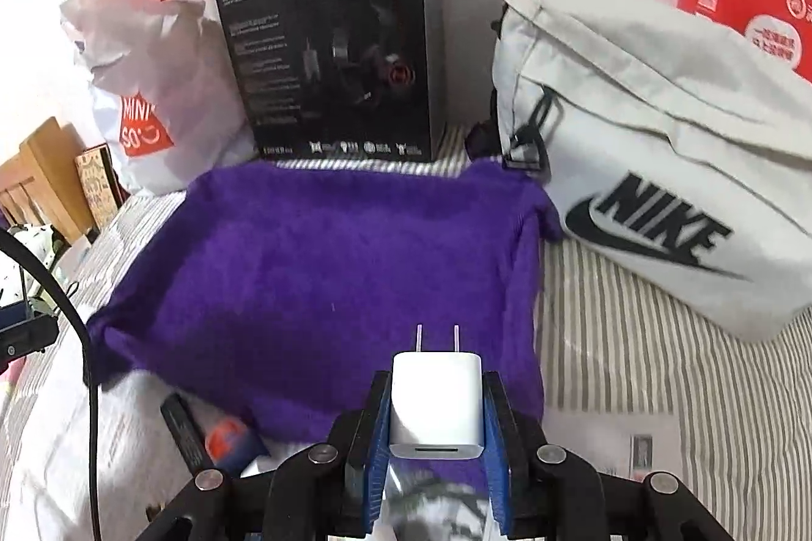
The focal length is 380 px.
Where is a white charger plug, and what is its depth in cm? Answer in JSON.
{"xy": [437, 388], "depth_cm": 10.4}
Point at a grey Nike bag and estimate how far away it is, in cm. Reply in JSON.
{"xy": [679, 148], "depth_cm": 19.5}
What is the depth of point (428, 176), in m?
0.30
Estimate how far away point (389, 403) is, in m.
0.10
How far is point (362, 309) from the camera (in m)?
0.26
